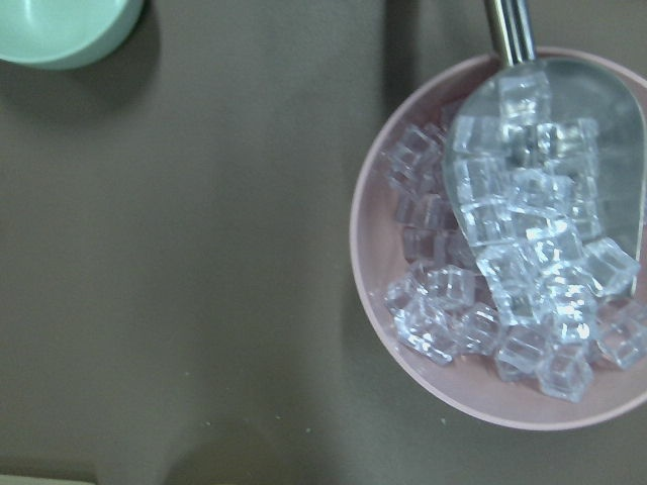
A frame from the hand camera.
<question>how far away is the spot at (347, 373) from the spot at (90, 364)
(in cm)</question>
<answer>Approximately 19.0 centimeters.</answer>
<question>Between the spot at (325, 125) and the spot at (473, 388), which is further from where the shot was taken?</question>
<answer>The spot at (325, 125).</answer>
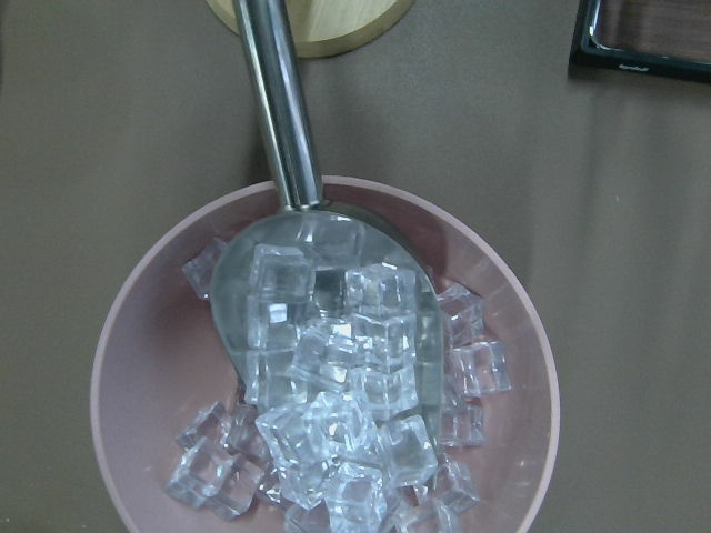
<question>how far away is the spot at (144, 350) from the spot at (39, 406)
(in cm)</question>
<answer>Approximately 13.7 centimeters.</answer>
<question>Between the spot at (152, 93) and the spot at (144, 350), which is further from where the shot was taken?</question>
<answer>The spot at (152, 93).</answer>
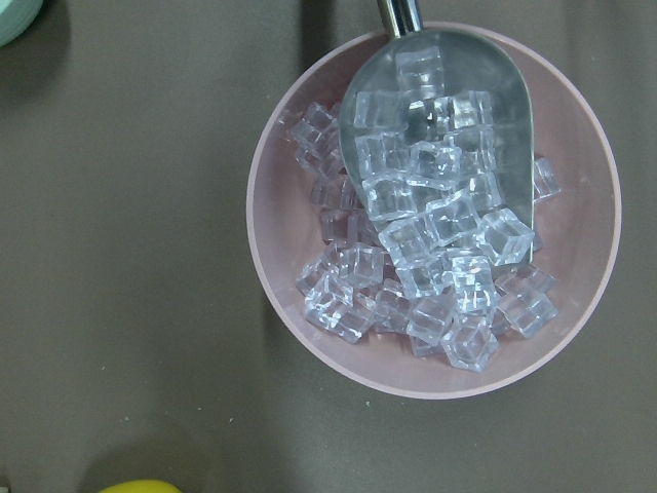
<question>how far away is the spot at (446, 456) from the spot at (11, 104)
(in cm)</question>
<answer>Approximately 40.3 centimeters.</answer>
<question>Between the spot at (333, 300) and the spot at (627, 453), which is further from where the shot was taken?</question>
<answer>The spot at (627, 453).</answer>
